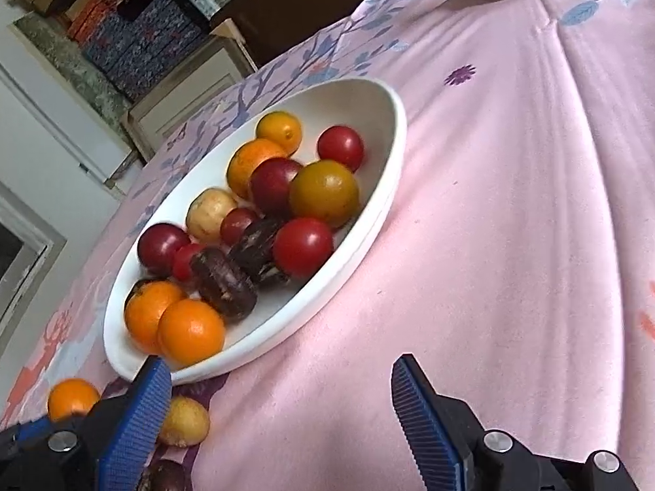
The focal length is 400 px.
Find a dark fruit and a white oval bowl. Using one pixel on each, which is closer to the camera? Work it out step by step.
Dark fruit: at (158, 245), depth ≈ 27.4 cm
White oval bowl: at (365, 106), depth ≈ 24.9 cm
Compare the depths: 24.9 < 27.4
Closer to the camera: white oval bowl
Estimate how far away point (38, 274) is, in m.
1.263
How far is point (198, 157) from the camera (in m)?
0.543
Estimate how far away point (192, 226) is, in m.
0.282
